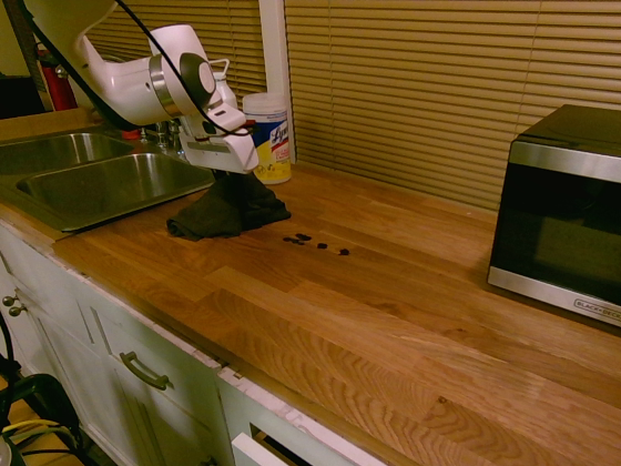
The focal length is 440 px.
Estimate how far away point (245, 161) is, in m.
0.794
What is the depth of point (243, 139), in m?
0.786
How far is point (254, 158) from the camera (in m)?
0.807
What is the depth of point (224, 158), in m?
0.820
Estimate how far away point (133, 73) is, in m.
0.659
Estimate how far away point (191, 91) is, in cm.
67.1
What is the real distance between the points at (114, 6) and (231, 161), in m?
0.329
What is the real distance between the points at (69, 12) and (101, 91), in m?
0.167
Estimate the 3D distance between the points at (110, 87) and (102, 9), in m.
0.180
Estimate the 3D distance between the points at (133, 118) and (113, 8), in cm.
20.5
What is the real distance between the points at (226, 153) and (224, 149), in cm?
0.9
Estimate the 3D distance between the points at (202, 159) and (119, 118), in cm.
20.4
